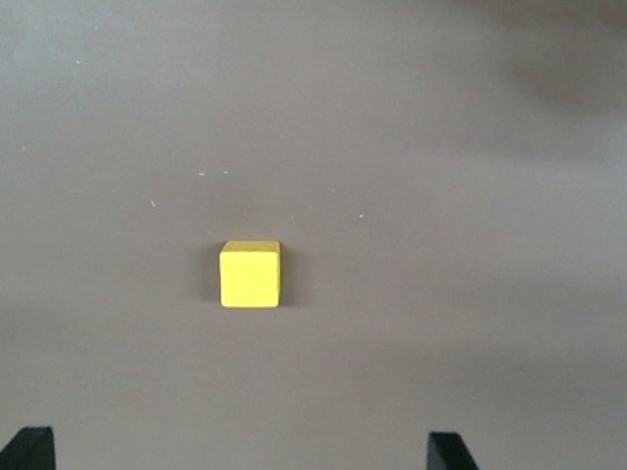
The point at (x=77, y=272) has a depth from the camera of 0.595 metres.
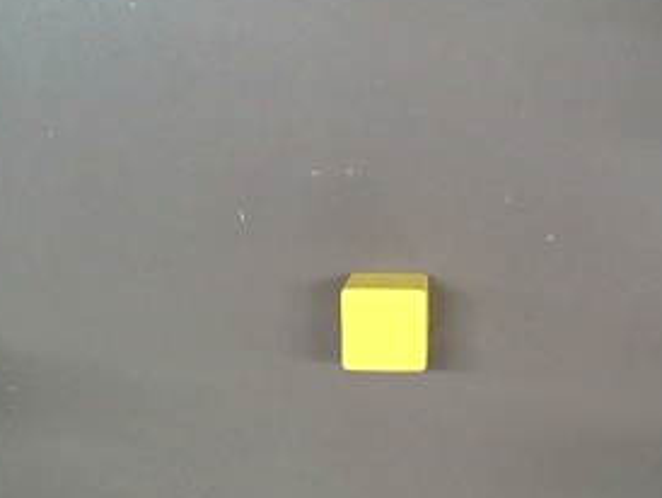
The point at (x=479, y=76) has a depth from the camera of 0.563 metres.
